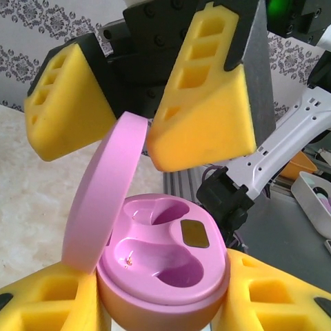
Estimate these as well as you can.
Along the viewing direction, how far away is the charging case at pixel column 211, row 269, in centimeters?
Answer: approximately 7.5 cm
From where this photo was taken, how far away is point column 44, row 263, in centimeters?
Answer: approximately 36.4 cm
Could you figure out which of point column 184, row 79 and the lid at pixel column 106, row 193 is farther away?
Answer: point column 184, row 79
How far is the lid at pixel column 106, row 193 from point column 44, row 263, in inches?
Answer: approximately 14.1 in
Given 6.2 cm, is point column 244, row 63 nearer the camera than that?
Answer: no
